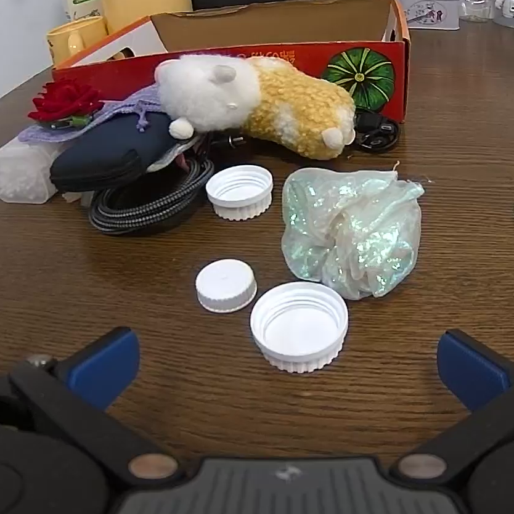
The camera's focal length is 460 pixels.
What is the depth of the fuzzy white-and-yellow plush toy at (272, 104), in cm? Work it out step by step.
Actual span ~ 12.5 cm
Edges: (159, 88), (353, 117)
Span in pixels = sqrt((353 - 159)**2 + (117 - 88)**2) = 196 px
Distance from the camera = focal length * actual span / span in pixels = 460 * 12.5 / 196 = 29.3 cm
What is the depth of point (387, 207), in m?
0.185
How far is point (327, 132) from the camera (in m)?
0.282
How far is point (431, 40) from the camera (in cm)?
58.7
